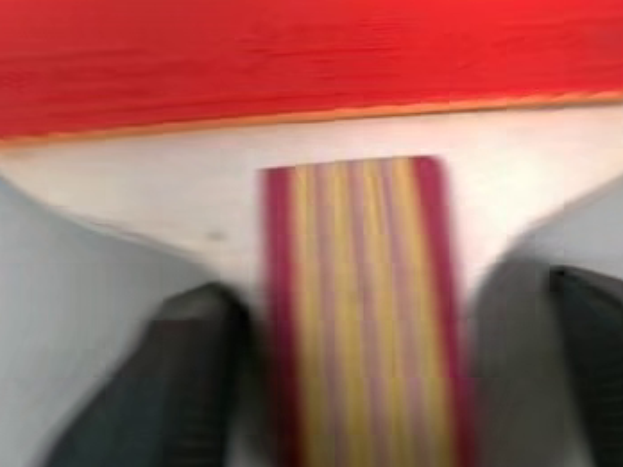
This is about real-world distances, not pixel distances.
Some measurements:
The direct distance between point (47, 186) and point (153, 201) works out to 1.6 cm.
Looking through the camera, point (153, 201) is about 9.9 cm away.
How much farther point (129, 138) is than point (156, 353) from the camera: 2.6 cm.
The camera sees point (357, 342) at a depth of 8.4 cm.
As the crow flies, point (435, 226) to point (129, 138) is 4.5 cm.
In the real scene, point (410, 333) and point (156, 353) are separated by 3.0 cm, point to point.
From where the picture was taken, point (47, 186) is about 10.1 cm away.
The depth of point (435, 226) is 9.2 cm.
